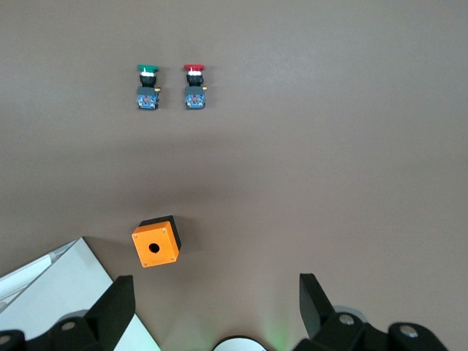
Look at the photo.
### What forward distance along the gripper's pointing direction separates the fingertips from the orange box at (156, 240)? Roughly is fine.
Approximately 389 millimetres.

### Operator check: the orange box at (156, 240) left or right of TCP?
Left.

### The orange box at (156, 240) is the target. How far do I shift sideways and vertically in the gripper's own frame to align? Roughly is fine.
142 millimetres to the left, 114 millimetres down.

